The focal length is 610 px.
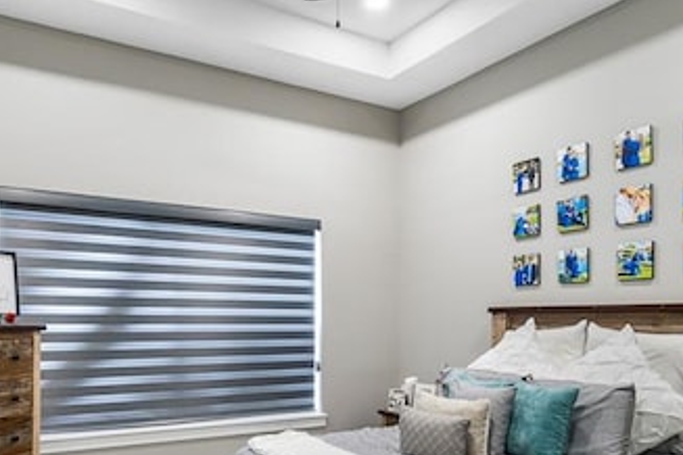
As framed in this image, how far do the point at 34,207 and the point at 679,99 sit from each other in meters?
3.84

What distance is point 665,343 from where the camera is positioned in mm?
3107

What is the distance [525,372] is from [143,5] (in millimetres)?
3167

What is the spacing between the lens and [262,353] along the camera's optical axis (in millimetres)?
4638

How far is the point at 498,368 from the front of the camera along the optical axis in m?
3.58

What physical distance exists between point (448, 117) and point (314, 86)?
1086mm

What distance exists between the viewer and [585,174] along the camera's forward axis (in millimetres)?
3835

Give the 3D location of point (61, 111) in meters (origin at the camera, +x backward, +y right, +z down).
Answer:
(-4.04, -1.80, -0.72)

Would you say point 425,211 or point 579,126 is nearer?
point 579,126

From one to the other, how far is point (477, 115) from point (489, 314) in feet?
4.88

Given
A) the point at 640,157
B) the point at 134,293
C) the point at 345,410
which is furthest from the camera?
the point at 345,410

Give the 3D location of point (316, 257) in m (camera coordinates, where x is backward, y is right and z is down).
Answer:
(-4.97, -0.21, 0.27)

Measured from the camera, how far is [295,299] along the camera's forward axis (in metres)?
4.86

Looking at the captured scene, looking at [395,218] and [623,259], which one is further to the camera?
[395,218]

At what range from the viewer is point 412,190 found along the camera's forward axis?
5303 mm

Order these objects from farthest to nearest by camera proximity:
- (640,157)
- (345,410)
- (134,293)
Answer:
(345,410) → (134,293) → (640,157)

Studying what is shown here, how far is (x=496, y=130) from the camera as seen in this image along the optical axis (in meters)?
4.55

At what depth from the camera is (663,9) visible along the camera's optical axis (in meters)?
3.58

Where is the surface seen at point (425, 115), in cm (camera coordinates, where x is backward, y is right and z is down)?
(-528, 69, -90)

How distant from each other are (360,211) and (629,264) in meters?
2.28

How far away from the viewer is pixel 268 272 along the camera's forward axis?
475 centimetres

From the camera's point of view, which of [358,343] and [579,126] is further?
[358,343]

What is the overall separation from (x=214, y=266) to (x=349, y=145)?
5.15 ft
